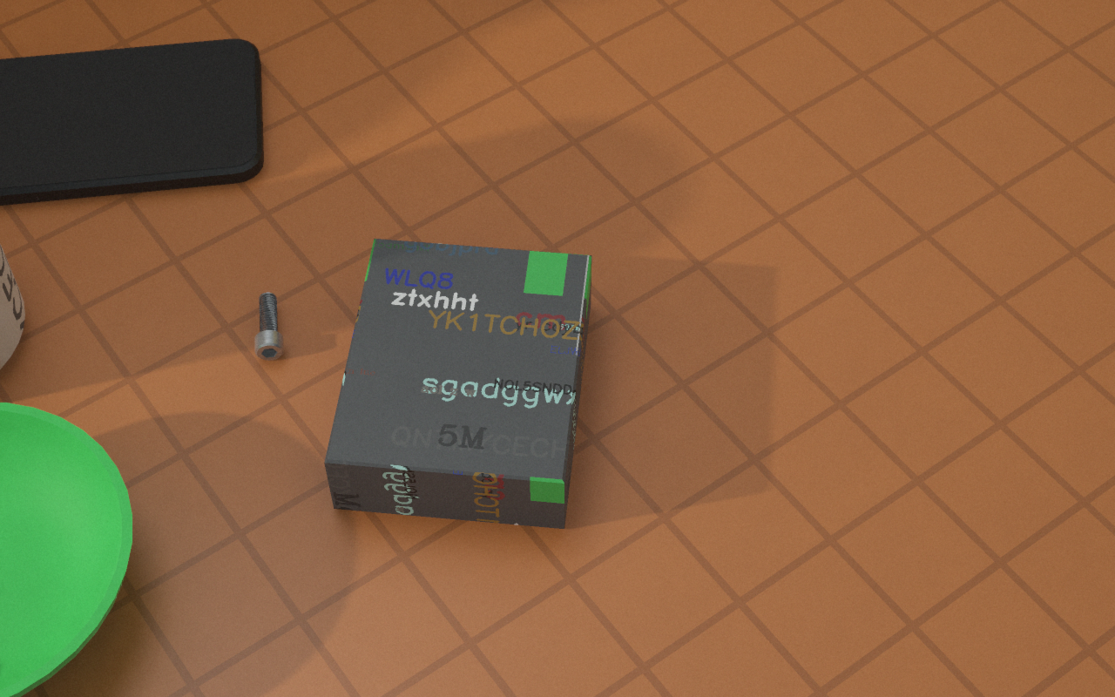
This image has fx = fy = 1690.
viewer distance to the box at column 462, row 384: 0.515 m
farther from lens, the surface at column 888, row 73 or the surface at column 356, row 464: the surface at column 888, row 73
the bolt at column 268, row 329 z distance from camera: 0.553 m
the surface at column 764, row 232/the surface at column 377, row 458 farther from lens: the surface at column 764, row 232
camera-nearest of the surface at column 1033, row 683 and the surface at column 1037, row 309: the surface at column 1033, row 683
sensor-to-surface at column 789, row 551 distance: 0.511 m
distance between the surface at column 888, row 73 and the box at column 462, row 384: 0.226 m
